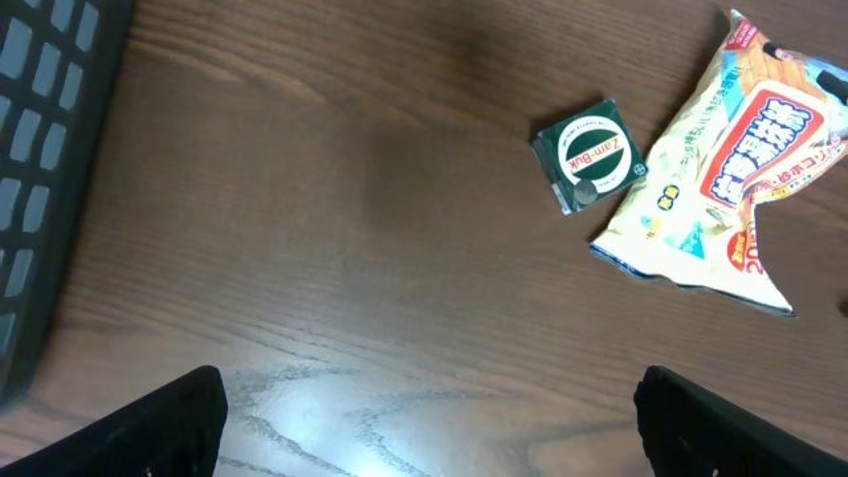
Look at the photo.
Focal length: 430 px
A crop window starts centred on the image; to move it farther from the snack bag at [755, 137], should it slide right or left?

left

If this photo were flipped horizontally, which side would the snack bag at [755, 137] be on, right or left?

left

